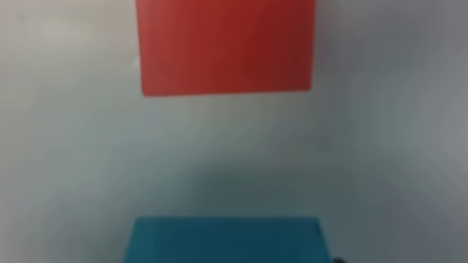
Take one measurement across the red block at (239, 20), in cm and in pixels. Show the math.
True size ≈ 4.1 cm
Edge pixels: (138, 20), (313, 20)
Size in pixels = 313 - 138 = 175 px
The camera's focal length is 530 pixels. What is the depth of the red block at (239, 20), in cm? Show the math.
Distance from the camera = focal length · true size / size in pixels = 530 · 4.1 / 175 = 12.4 cm
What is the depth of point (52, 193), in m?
0.184
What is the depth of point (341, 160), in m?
0.184
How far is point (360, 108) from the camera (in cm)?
17.8
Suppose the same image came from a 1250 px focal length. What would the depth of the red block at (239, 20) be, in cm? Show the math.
Distance from the camera = focal length · true size / size in pixels = 1250 · 4.1 / 175 = 29.3 cm
